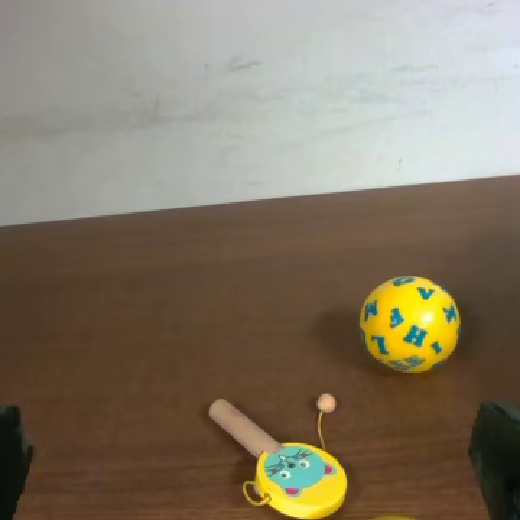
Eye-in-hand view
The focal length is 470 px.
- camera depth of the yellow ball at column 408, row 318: 31.4 cm.
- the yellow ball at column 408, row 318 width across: 6.7 cm.
